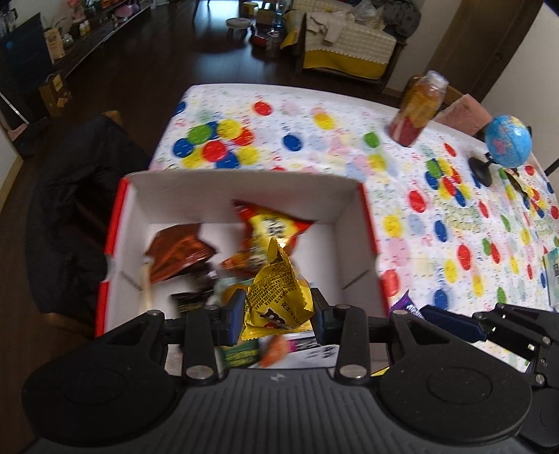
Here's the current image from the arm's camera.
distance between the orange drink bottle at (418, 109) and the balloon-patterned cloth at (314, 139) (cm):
23.0
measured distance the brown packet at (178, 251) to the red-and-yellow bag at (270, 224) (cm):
10.8
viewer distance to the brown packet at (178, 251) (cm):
26.7
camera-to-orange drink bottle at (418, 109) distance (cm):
43.0
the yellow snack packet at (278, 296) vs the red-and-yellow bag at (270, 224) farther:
red-and-yellow bag
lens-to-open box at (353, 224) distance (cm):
32.1
